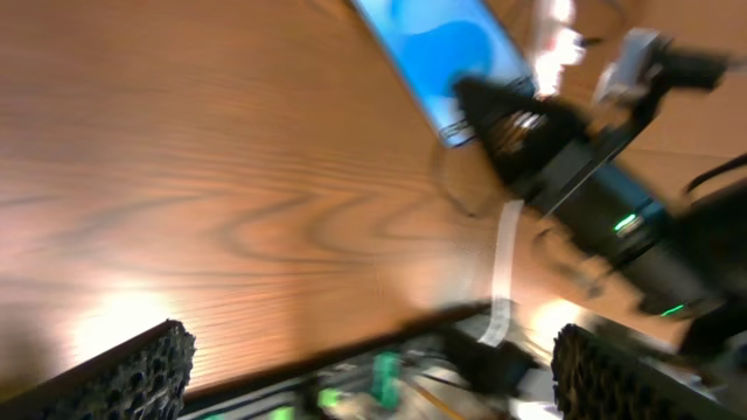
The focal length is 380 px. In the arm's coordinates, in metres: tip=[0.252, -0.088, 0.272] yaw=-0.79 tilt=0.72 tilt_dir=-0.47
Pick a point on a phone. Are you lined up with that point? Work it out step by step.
Phone: at (445, 40)
Where the gripper would land if lowered straight down: (150, 183)
Gap right in the picture ≈ 0.171 m
Gap up in the picture ≈ 0.109 m
Picture right, in the arm's axes = (cos(yaw), sin(yaw)) = (cos(-0.79), sin(-0.79)) = (0.704, -0.710)
Picture up, in the arm's axes = (-sin(yaw), cos(yaw)) = (0.710, 0.704)
Move = gap right · picture right + gap up · picture up = 0.171 · (0.704, -0.710) + 0.109 · (0.710, 0.704) = (0.198, -0.045) m
New position = tip + move = (0.252, -0.088) + (0.198, -0.045) = (0.450, -0.133) m
Distance to move = √(0.198² + (-0.045)²) = 0.203 m
Lined up (within 0.02 m)? 0.203 ≥ 0.02, so no
